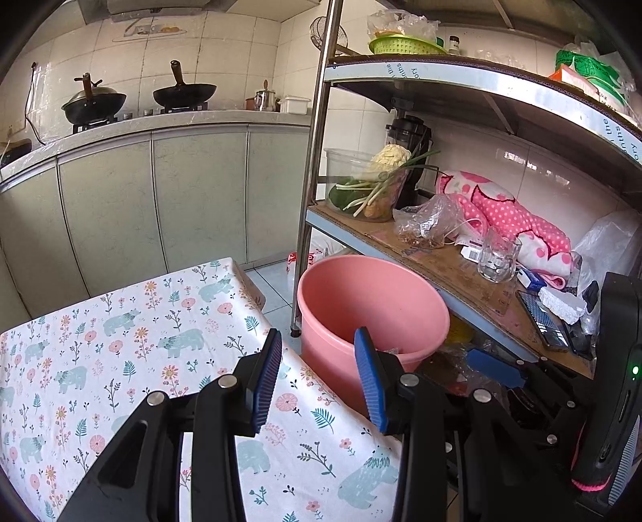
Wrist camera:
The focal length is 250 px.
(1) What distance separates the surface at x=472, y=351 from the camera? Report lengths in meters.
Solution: 0.170
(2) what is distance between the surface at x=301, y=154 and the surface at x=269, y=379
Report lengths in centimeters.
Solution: 116.0
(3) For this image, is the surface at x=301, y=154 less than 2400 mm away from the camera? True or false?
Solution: True
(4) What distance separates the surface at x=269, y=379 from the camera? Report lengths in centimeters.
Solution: 9.0
